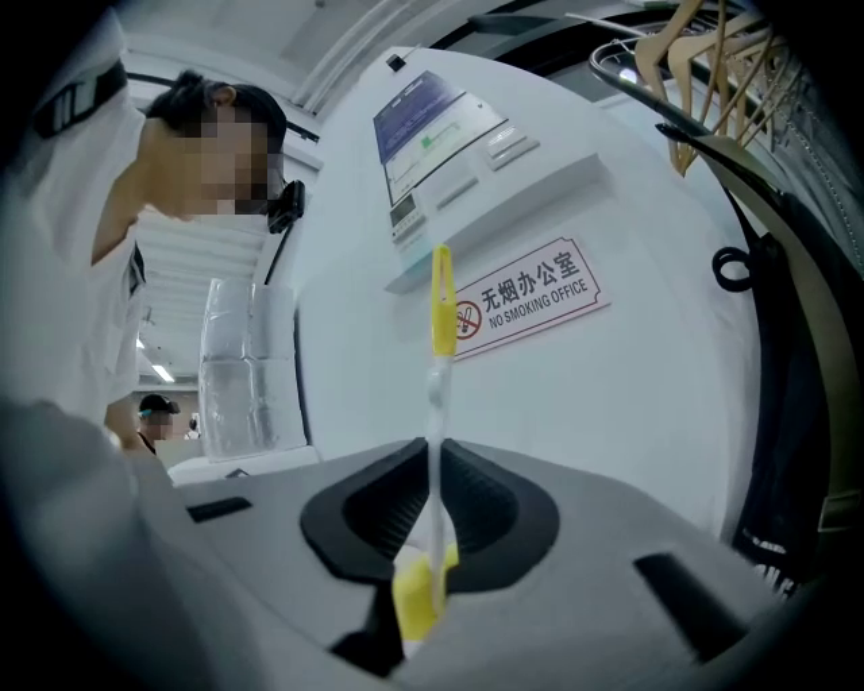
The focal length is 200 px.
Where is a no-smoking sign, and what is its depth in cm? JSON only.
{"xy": [469, 320], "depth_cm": 33.0}
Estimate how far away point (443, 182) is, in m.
0.321
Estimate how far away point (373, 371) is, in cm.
46.8
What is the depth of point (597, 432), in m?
0.199
